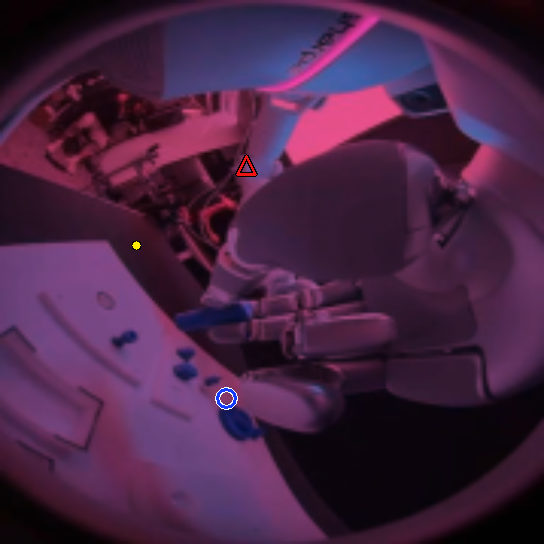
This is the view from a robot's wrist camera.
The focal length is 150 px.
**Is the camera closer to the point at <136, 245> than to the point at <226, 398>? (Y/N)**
N.

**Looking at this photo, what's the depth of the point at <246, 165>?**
~37.6 centimetres.

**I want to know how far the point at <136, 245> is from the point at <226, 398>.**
~36.2 centimetres.

